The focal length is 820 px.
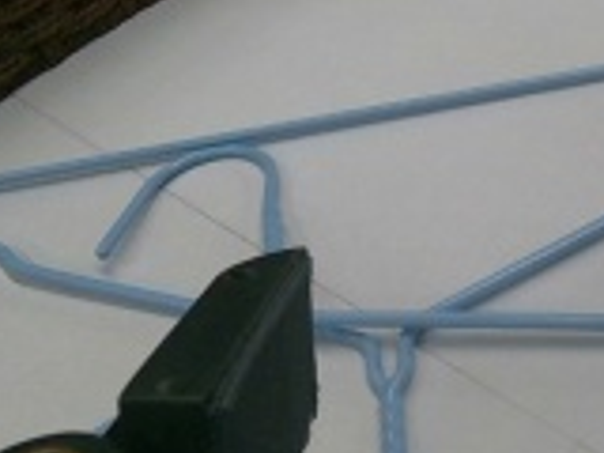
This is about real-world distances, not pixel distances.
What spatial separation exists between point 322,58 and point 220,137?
0.055 meters

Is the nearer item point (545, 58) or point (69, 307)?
point (69, 307)

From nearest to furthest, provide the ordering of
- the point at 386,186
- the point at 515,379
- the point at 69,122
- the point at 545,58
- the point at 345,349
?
1. the point at 515,379
2. the point at 345,349
3. the point at 386,186
4. the point at 545,58
5. the point at 69,122

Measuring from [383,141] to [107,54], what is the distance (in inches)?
5.89

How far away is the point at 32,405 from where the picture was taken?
246 millimetres

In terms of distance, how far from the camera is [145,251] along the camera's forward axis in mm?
280

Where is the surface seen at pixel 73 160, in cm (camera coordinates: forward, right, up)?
(32.8, -8.1, 2.4)

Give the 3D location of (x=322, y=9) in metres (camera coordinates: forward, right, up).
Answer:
(0.358, 0.011, 0.092)

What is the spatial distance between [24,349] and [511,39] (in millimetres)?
197

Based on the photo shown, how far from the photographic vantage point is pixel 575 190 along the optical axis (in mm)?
241

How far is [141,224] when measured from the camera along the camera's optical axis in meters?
0.290

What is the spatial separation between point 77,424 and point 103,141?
12.8 cm

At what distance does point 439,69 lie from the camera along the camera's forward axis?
305mm

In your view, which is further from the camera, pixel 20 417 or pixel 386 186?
pixel 386 186

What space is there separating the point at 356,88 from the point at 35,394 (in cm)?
15.0

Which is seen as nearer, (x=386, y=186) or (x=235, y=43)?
(x=386, y=186)

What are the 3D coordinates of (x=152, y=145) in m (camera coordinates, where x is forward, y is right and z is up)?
(0.321, -0.052, 0.029)

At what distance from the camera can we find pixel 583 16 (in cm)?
30.3

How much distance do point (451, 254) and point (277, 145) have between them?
0.088m

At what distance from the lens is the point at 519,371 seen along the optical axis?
0.662 feet

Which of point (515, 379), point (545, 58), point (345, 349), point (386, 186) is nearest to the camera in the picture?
point (515, 379)

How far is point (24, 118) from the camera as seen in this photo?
1.172ft

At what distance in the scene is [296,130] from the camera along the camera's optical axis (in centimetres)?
29.9
